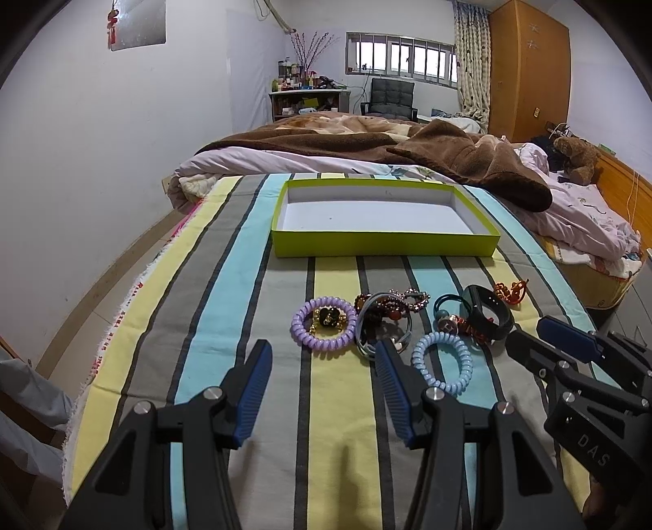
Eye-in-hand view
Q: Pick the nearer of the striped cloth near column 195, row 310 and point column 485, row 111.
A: the striped cloth near column 195, row 310
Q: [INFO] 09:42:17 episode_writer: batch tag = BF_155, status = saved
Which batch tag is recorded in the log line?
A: The recorded batch tag is BF_155.
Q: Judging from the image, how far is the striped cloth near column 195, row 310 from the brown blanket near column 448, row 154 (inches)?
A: 31.1 inches
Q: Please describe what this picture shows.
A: A bedroom is shown with black and blue gripper jaws in the foreground, reaching towards bracelets, hair ties and a shallow green box on a striped cloth, with a bed and a wooden wardrobe behind.
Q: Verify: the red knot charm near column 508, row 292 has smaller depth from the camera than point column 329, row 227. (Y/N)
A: Y
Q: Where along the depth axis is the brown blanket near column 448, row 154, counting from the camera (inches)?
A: 25.2 inches
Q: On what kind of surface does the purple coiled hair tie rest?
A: On a striped cloth.
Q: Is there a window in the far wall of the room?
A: Yes, there is.
